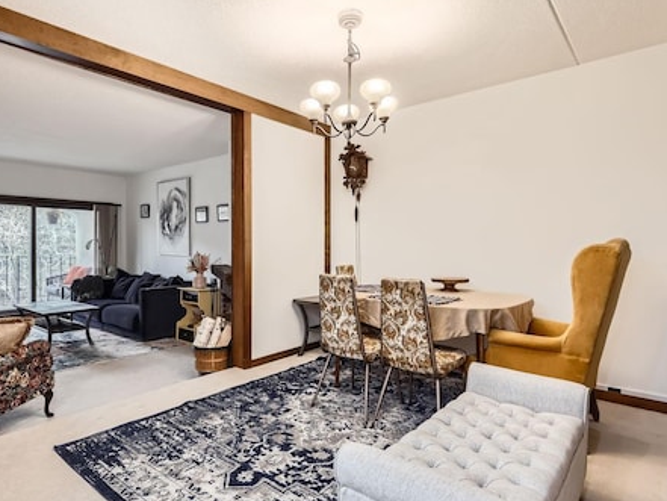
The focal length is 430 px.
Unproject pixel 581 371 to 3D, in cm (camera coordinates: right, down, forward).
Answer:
(141, 70, 256)

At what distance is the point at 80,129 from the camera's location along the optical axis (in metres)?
4.94

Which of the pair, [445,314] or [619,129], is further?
[619,129]

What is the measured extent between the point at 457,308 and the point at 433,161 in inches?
77.8

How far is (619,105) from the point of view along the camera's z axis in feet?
11.4

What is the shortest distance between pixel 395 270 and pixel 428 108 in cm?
168

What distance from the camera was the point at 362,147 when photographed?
485 cm

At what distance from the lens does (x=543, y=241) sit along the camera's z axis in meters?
3.80

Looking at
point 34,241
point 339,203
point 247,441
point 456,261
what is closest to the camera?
point 247,441

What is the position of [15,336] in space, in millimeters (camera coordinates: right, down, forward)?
(-2100, 570, 2693)

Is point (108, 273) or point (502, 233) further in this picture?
point (108, 273)

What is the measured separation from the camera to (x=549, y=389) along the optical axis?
2053 mm

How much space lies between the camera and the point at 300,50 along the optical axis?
324 centimetres

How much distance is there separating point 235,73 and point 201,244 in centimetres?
357

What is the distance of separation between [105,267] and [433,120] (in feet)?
20.6

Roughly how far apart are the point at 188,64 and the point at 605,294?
3318mm

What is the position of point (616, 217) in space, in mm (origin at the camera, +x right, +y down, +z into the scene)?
(2164, -252, 3477)

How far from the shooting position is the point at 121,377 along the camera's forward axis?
3.80m

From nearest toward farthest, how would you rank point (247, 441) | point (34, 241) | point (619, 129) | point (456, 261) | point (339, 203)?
point (247, 441) < point (619, 129) < point (456, 261) < point (339, 203) < point (34, 241)

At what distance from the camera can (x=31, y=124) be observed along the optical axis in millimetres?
4709

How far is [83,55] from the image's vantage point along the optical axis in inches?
112

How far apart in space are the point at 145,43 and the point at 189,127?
204cm

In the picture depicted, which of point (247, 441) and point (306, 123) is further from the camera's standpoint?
point (306, 123)
